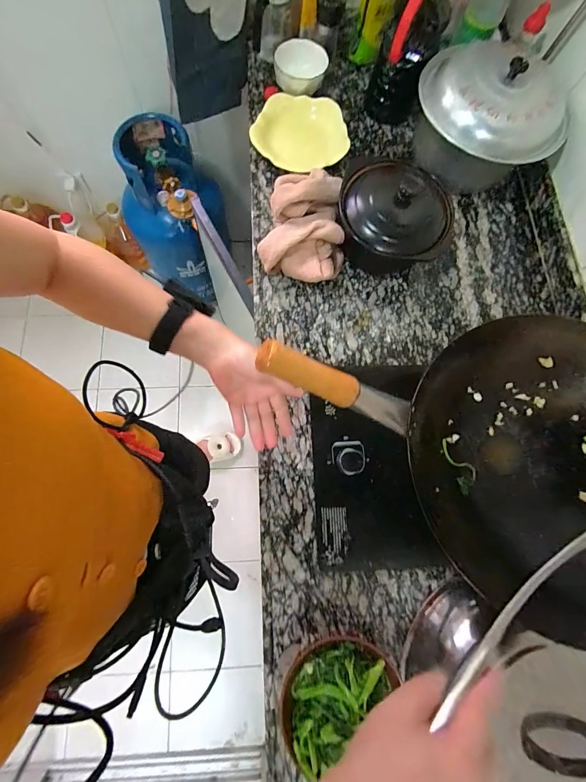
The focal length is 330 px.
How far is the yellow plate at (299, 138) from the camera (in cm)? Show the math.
Edge pixels: (249, 133), (348, 133)
Real size ≈ 20.8 cm
Size in the image = 348 − 249 = 99 px
Distance from the camera = focal length × real size / size in the image = 330 × 20.8 / 99 = 69.3 cm
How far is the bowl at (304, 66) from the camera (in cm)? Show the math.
Edge pixels: (298, 38), (298, 96)
Real size ≈ 12.5 cm
Size in the image = 96 − 38 = 58 px
Distance from the camera = focal length × real size / size in the image = 330 × 12.5 / 58 = 71.1 cm
